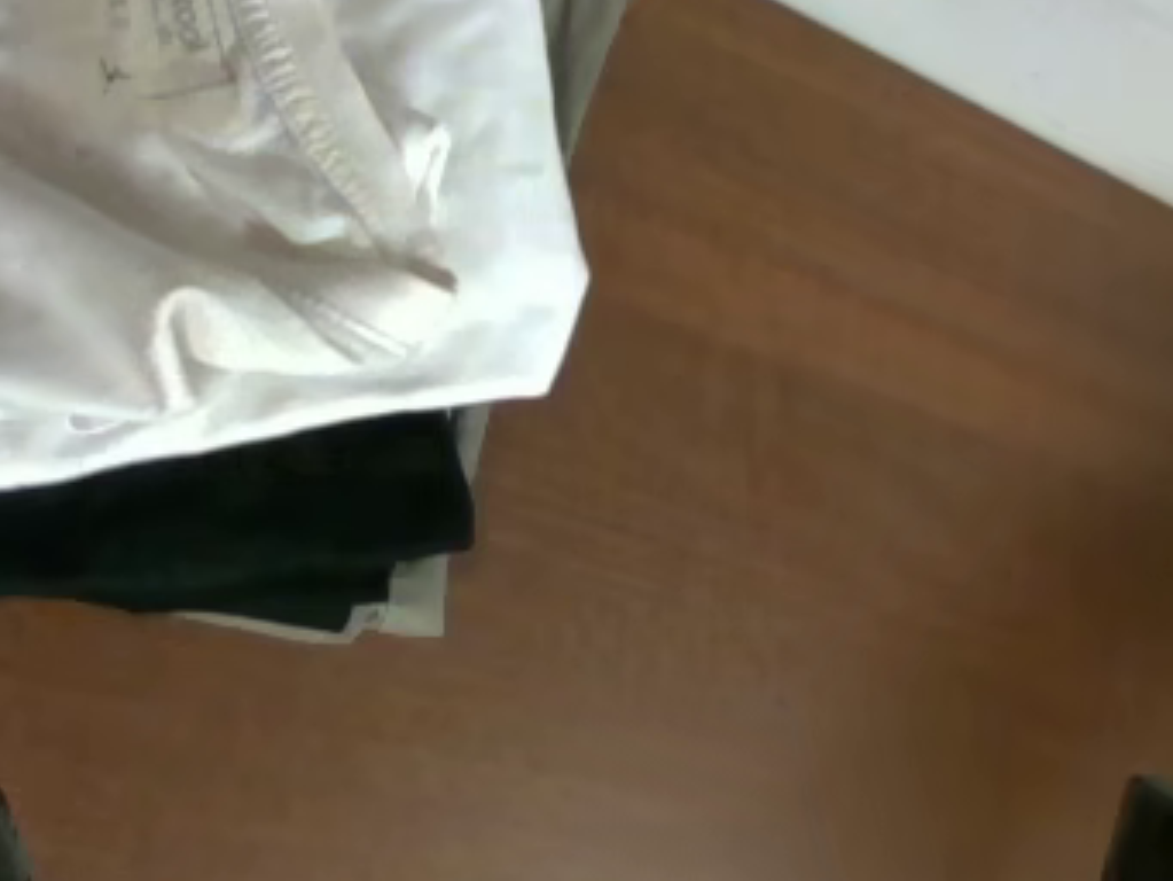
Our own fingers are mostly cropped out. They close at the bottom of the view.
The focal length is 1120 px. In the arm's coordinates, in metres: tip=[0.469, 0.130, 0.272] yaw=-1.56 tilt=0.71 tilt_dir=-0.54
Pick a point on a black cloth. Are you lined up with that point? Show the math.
Black cloth: pixel (270, 528)
Where the gripper would land if lowered straight down: (201, 655)
Offset right in the picture ≈ 0.011 m
Offset up in the picture ≈ 0.039 m
Picture right, in the arm's axes = (cos(yaw), sin(yaw)) = (cos(-1.56), sin(-1.56)) = (0.011, -1.000)
Picture up, in the arm's axes = (-sin(yaw), cos(yaw)) = (1.000, 0.011)
Move = offset right * picture right + offset up * picture up = 0.011 * (0.011, -1.000) + 0.039 * (1.000, 0.011) = (0.039, -0.011) m
Goal = tip + move = (0.469, 0.130) + (0.039, -0.011) = (0.508, 0.119) m
Distance to move = sqrt(0.039^2 + (-0.011)^2) = 0.041 m
Lined up (within 0.02 m)? 0.041 >= 0.02, so no
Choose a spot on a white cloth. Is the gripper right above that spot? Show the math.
White cloth: pixel (94, 201)
Where the gripper would land if lowered straight down: (201, 655)
Offset right in the picture ≈ -0.041 m
Offset up in the picture ≈ 0.109 m
Picture right, in the arm's axes = (cos(yaw), sin(yaw)) = (cos(-1.56), sin(-1.56)) = (0.011, -1.000)
Picture up, in the arm's axes = (-sin(yaw), cos(yaw)) = (1.000, 0.011)
Move = offset right * picture right + offset up * picture up = -0.041 * (0.011, -1.000) + 0.109 * (1.000, 0.011) = (0.109, 0.042) m
Goal = tip + move = (0.469, 0.130) + (0.109, 0.042) = (0.578, 0.172) m
Distance to move = sqrt(0.109^2 + 0.042^2) = 0.117 m
Lined up (within 0.02 m)? 0.117 >= 0.02, so no
